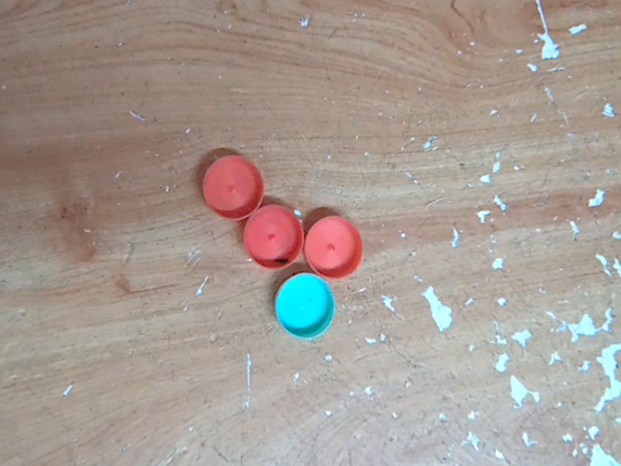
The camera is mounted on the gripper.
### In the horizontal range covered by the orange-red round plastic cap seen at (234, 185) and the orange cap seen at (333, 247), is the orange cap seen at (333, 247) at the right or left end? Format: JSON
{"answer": "right"}

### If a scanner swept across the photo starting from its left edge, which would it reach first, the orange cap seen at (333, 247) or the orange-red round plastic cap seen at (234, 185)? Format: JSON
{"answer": "the orange-red round plastic cap"}

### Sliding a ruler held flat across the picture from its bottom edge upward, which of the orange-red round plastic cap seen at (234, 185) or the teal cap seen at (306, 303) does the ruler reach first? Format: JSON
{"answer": "the teal cap"}

